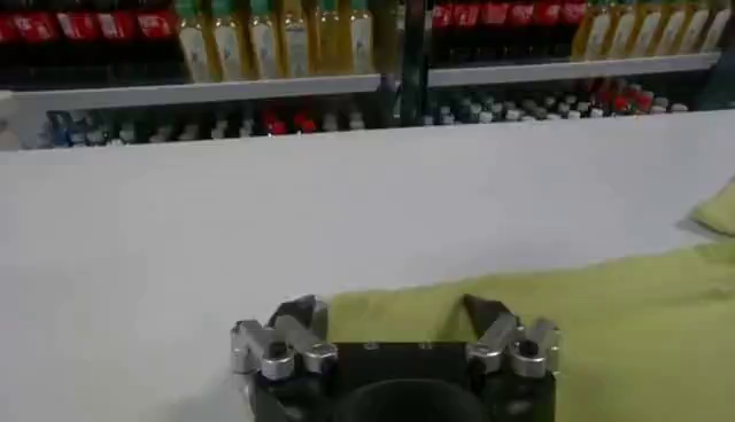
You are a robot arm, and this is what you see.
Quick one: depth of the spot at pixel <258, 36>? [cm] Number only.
81.7

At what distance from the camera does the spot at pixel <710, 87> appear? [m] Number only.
1.126

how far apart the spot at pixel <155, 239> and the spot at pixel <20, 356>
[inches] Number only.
4.1

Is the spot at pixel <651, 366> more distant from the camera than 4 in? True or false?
True

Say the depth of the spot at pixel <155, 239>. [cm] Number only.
28.3

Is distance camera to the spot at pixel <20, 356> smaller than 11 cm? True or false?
False

